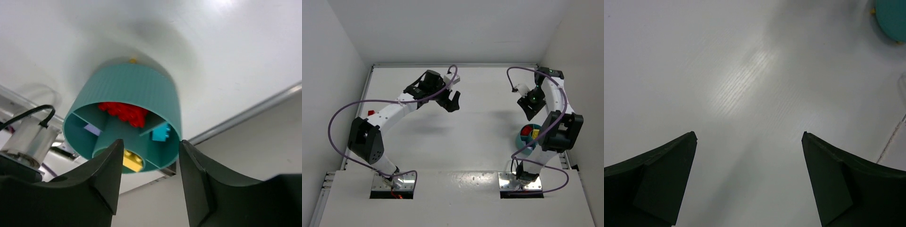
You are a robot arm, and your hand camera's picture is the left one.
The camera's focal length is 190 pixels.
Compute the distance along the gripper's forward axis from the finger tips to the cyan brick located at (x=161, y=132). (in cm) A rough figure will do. 7
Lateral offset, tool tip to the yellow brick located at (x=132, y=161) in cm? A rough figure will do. 2 left
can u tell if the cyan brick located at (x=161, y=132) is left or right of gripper right
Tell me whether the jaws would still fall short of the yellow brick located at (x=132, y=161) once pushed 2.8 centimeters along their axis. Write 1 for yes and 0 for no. 0
